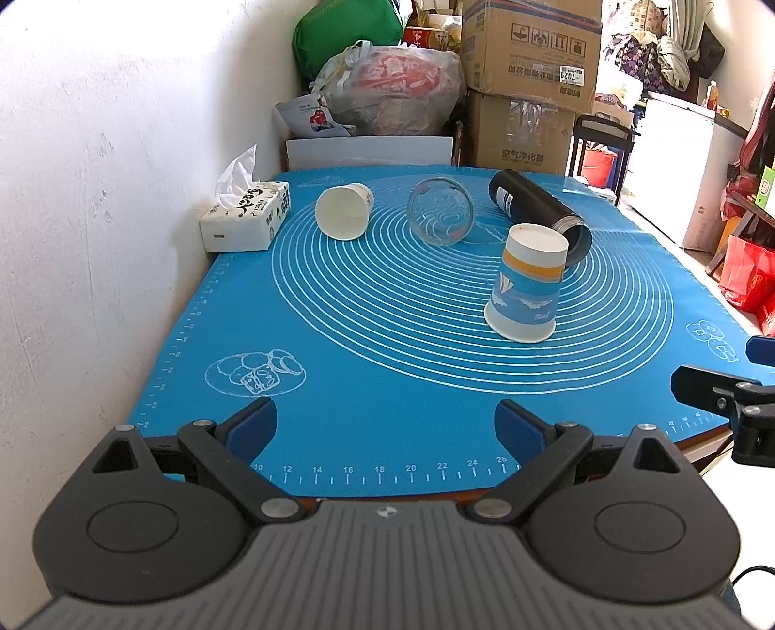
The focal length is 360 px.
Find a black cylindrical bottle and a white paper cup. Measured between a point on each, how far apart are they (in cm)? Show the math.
Black cylindrical bottle: pixel (523, 200), depth: about 44.5 cm
White paper cup: pixel (343, 209), depth: about 42.4 cm
Gap across the image: about 23.6 cm
Depth gap = 44.5 - 42.4 = 2.1 cm
Straight-line distance = sqrt(gap across the image^2 + depth gap^2) = sqrt(23.6^2 + 2.1^2) = 23.7 cm
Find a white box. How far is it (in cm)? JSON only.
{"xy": [362, 149], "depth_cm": 71.2}
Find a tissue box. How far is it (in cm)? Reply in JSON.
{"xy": [248, 226], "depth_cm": 40.5}
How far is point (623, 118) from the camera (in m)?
0.721
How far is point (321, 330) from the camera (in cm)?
31.3
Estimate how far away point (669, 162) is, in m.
1.561
